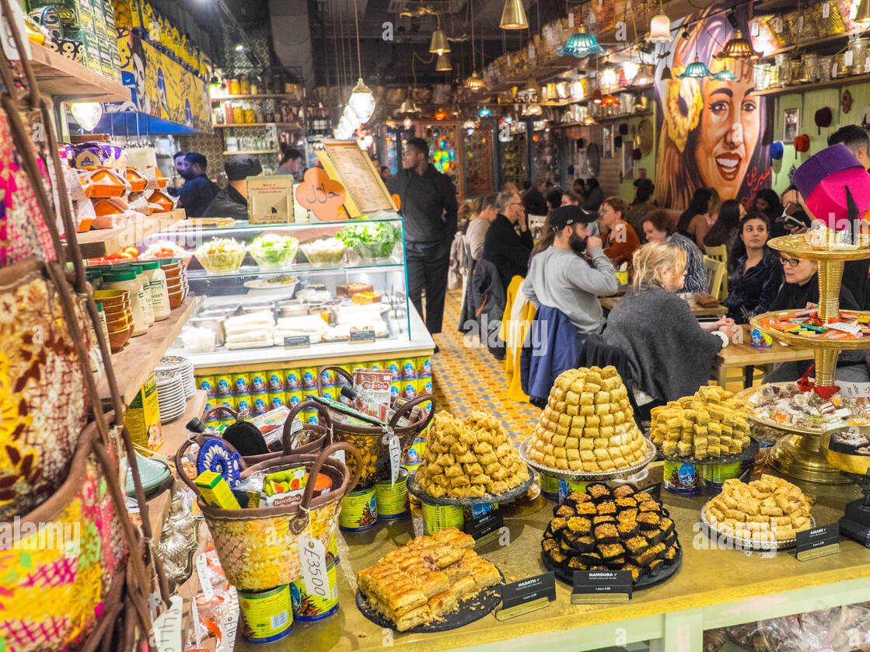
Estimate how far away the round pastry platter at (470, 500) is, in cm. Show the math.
Edge pixels: (408, 487), (530, 487)
Real span: about 35.3 cm
Span in the image = 530 - 408 = 122 px
Focal length: about 760 px
Distance = focal length * real span / span in the image = 760 * 35.3 / 122 = 219.9 cm
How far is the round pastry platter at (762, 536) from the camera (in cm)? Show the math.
Edge pixels: (698, 522), (794, 546)
Real span: about 28.0 cm
Span in the image = sqrt((794 - 698)^2 + (546 - 522)^2) = 99 px
Distance = focal length * real span / span in the image = 760 * 28.0 / 99 = 214.9 cm
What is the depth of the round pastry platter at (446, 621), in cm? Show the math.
Edge pixels: (357, 607), (502, 592)
Real span: about 35.5 cm
Span in the image = sqrt((502 - 357)^2 + (607 - 592)^2) = 146 px
Distance = focal length * real span / span in the image = 760 * 35.5 / 146 = 184.8 cm
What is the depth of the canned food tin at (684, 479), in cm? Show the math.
Edge pixels: (663, 477), (700, 477)
Real span: about 12.5 cm
Span in the image = 700 - 663 = 37 px
Distance = focal length * real span / span in the image = 760 * 12.5 / 37 = 256.8 cm
